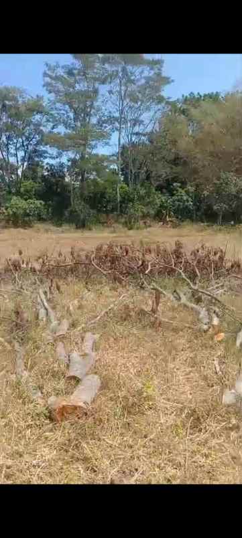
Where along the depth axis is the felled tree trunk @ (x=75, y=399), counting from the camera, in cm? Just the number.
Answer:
456
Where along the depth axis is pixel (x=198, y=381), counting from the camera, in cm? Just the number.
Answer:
514
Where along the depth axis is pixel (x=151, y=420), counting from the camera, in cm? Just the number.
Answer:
449
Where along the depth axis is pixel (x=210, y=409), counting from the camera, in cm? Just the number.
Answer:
462
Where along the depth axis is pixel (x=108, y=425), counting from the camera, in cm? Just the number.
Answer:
440
